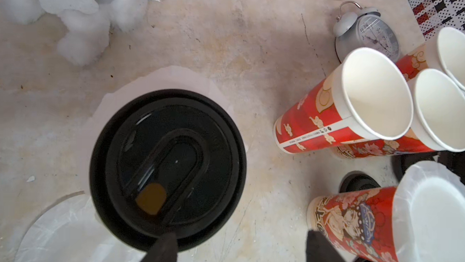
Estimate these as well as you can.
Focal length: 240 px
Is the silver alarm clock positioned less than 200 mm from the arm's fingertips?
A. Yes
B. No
B
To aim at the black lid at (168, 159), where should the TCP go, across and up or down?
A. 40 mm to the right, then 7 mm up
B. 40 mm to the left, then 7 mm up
B
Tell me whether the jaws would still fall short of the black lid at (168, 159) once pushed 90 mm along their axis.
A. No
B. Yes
A
